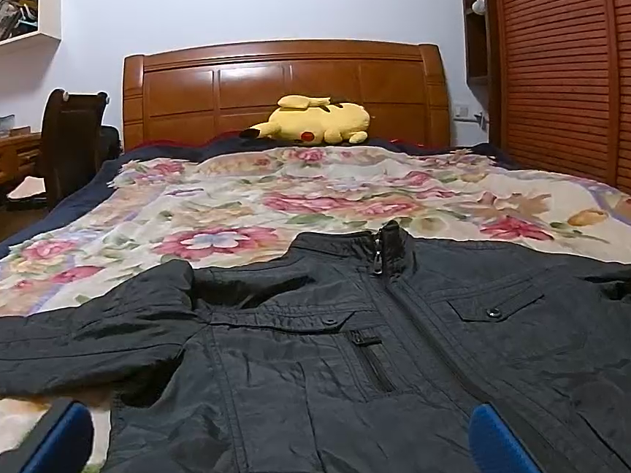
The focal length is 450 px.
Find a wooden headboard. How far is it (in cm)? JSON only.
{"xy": [288, 87], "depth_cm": 184.0}
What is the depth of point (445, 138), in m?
1.918
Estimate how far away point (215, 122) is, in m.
1.841
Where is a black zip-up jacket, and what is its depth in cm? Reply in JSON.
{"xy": [346, 387], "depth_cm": 33.2}
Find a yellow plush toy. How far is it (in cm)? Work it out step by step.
Position in the image: (313, 125)
Edge pixels: (268, 116), (369, 127)
Size in pixels = √((369 − 268)² + (127 − 116)²) = 102 px
Actual size ≈ 39.8 cm
Depth = focal length × actual size / size in pixels = 450 × 39.8 / 102 = 175.6 cm
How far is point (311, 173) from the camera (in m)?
1.452
